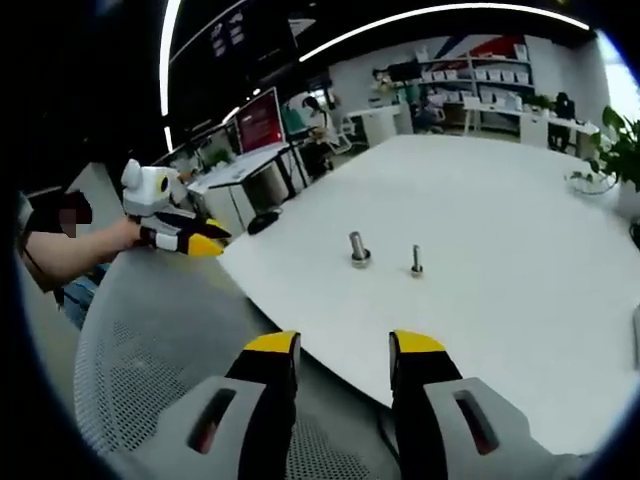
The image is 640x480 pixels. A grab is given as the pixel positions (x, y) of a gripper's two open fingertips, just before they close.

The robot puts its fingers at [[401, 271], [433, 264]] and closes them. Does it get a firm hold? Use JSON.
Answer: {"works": true}

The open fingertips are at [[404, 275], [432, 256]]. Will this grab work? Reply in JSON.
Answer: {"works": true}

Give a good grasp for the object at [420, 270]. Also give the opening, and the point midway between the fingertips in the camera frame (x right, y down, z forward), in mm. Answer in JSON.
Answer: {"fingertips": [[407, 263], [427, 267]], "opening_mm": 36, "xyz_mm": [132, 42, 328]}

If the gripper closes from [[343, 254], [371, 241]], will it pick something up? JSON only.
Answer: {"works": true}

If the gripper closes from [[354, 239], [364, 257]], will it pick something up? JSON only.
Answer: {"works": true}

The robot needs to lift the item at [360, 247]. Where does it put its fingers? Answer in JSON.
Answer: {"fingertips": [[343, 256], [373, 241]]}

